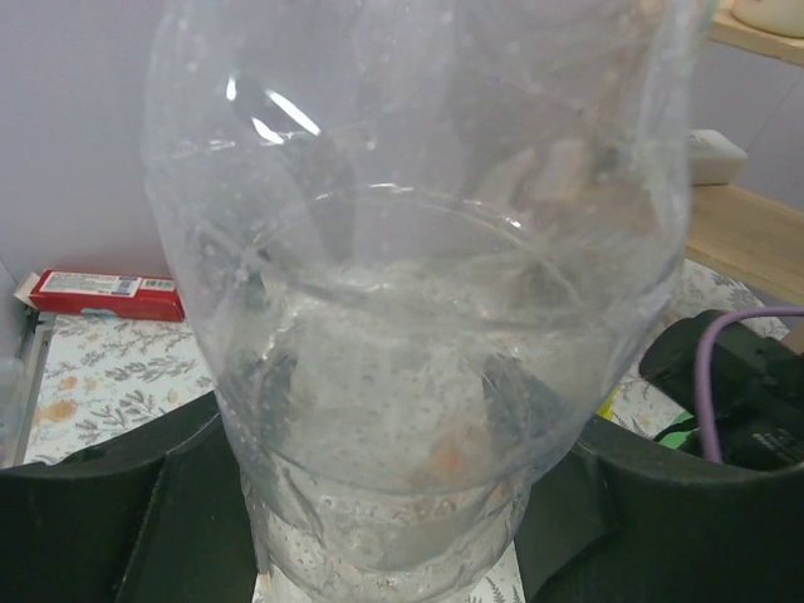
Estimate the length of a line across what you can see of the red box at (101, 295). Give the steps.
True size: about 5.4 cm
Opposite edges: (100, 314), (103, 273)
Size in the image = sqrt((103 - 100)^2 + (314 - 273)^2) = 41 px
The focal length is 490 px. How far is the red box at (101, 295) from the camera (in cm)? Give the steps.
Depth = focal length * true size / size in the image = 490 * 5.4 / 41 = 64.5 cm
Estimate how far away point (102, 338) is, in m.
0.64
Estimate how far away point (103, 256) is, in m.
0.68
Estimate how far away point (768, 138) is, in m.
0.92
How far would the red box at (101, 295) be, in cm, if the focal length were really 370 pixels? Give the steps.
Depth = focal length * true size / size in the image = 370 * 5.4 / 41 = 48.7 cm
